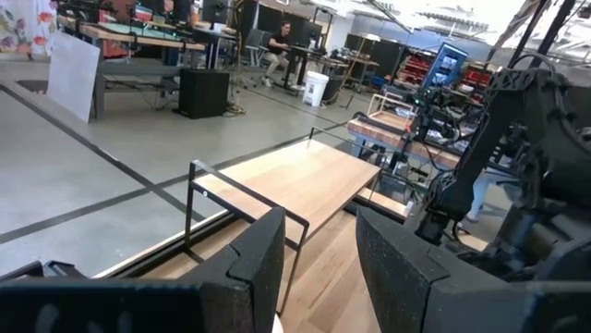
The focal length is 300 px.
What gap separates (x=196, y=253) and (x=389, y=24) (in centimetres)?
512.4

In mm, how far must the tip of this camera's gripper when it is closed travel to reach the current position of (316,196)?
401

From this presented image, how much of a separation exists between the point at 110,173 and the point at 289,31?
3.889m

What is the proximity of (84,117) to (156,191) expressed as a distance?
1523 mm

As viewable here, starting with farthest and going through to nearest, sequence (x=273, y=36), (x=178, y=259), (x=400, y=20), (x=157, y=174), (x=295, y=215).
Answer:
(x=273, y=36) > (x=400, y=20) > (x=157, y=174) > (x=178, y=259) > (x=295, y=215)

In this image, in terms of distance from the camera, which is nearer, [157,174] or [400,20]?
[157,174]

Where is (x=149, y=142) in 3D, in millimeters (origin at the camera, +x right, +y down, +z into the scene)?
(-1413, -249, 2840)

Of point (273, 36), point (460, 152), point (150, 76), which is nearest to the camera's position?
point (460, 152)

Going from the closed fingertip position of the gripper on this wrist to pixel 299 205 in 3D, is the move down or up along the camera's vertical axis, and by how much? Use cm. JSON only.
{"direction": "down", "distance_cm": 3.8}

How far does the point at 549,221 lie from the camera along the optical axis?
35.3 centimetres

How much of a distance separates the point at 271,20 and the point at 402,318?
5596 millimetres

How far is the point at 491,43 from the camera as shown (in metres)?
4.217

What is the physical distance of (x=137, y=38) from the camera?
9.890 ft

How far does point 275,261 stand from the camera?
0.082 metres

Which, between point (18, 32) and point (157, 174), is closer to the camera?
point (157, 174)

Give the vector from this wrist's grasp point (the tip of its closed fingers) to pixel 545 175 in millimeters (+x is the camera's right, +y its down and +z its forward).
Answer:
(296, -11, 255)

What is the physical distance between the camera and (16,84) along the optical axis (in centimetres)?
337.4

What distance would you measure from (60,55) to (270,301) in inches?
157.24

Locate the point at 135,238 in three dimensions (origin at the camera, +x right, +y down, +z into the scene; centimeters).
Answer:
(-92.0, 39.2, 168.8)

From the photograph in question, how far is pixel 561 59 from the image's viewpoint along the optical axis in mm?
3978

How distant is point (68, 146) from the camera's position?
2431 millimetres

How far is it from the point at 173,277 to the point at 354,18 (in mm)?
5277

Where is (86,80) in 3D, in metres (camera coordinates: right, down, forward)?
(-2.057, -0.858, 2.886)

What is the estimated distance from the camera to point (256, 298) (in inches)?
2.43

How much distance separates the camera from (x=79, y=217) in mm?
1732

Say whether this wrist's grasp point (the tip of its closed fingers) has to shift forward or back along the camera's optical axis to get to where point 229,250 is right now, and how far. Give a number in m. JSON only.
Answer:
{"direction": "back", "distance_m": 0.038}

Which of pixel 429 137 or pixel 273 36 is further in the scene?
pixel 273 36
